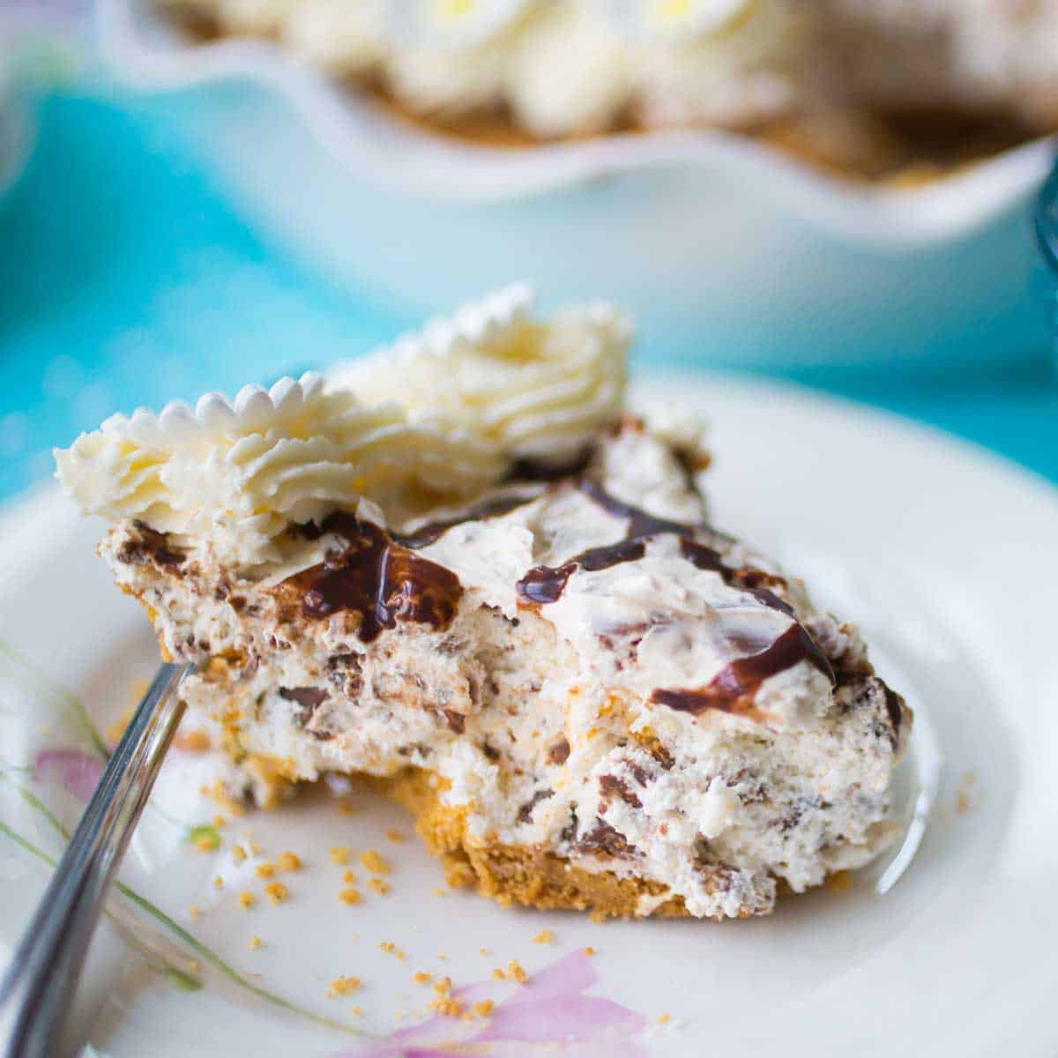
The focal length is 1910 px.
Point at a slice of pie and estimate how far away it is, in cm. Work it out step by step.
Location: (501, 618)
Edges: (107, 421), (894, 827)
Size in the image = sqrt((894 - 107)^2 + (827 - 421)^2) = 886 px
Actual size: about 10.5 cm
Depth = focal length * actual size / size in the image = 1910 * 10.5 / 886 = 22.6 cm
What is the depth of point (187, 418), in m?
0.224
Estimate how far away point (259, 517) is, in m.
0.224
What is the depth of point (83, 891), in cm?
20.3
